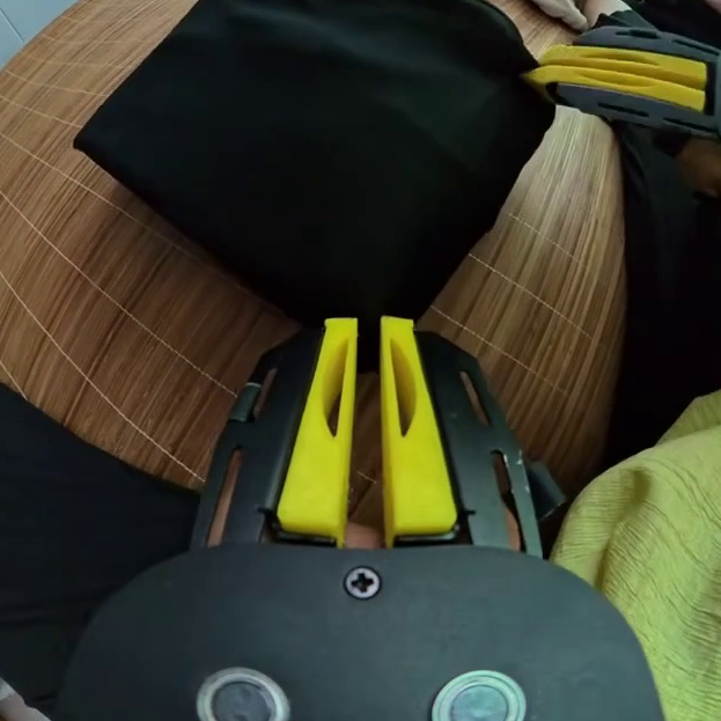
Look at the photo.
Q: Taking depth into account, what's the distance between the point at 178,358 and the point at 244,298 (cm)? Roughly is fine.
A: 7 cm
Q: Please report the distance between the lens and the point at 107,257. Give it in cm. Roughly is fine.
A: 23 cm
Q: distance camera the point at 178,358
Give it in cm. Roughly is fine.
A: 23 cm
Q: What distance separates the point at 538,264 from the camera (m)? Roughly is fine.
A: 0.25 m
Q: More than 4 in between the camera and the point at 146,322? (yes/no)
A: Yes
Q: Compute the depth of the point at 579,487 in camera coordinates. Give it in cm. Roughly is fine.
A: 24 cm
